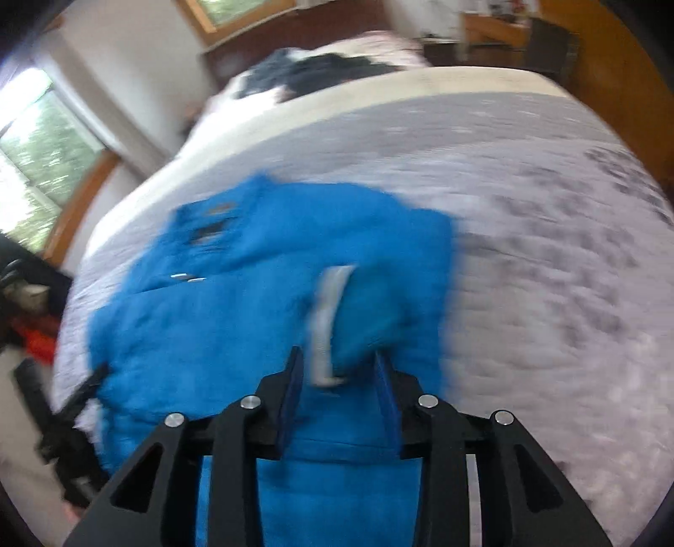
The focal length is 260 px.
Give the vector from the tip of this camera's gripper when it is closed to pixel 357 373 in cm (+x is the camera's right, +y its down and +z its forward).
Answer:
(1.1, 1.4, 1.1)

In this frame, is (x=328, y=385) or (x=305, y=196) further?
(x=305, y=196)

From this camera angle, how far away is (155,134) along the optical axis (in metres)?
1.578

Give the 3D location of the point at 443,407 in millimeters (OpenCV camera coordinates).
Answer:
(34, 39, 71)

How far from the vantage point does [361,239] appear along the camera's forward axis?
0.609 ft

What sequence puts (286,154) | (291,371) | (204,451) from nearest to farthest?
(204,451) < (291,371) < (286,154)

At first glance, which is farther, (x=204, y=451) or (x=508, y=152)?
(x=508, y=152)

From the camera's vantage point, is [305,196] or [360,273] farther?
[305,196]

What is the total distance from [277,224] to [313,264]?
0.230ft

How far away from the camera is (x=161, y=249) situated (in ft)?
0.984

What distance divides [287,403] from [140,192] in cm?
76.0

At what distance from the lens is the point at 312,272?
183 mm

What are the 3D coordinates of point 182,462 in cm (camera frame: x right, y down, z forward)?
(-4.4, 5.1, 5.1)

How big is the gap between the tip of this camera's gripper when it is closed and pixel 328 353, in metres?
0.013

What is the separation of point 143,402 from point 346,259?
22.5 cm

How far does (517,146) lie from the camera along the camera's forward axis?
208 millimetres

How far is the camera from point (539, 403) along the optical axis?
0.117m

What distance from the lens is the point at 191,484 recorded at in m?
0.051

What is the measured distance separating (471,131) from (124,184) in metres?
2.189

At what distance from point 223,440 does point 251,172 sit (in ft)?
1.159

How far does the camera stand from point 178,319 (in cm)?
21.3

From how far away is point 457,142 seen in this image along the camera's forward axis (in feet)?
0.774

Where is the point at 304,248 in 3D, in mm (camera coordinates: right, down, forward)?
(-25, -30, 206)

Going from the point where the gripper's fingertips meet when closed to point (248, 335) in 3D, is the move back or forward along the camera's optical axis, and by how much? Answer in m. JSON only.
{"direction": "forward", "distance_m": 0.046}

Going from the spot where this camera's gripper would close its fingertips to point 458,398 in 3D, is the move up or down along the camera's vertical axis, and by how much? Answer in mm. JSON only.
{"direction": "down", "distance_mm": 37}

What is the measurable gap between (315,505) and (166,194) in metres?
0.564

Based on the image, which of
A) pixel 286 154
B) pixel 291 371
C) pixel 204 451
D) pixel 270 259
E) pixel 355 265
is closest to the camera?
pixel 204 451
